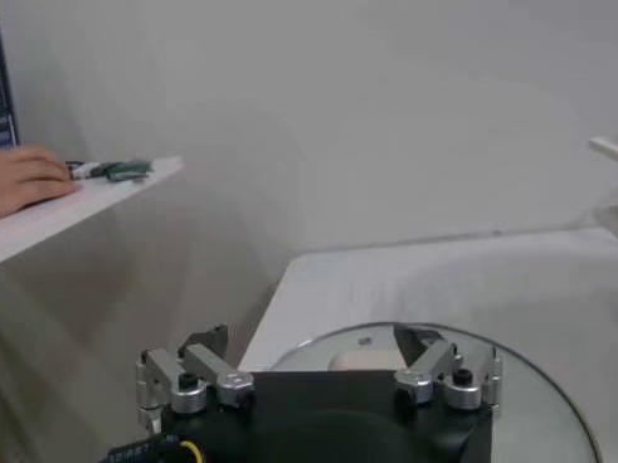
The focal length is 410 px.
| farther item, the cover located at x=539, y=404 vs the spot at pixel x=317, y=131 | The spot at pixel x=317, y=131. |
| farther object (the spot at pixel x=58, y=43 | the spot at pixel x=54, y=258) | The spot at pixel x=54, y=258. |
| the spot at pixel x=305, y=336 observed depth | 47.9 centimeters. |
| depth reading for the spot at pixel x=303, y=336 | 47.9 centimeters. |
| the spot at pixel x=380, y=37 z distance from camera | 57.7 centimeters. |
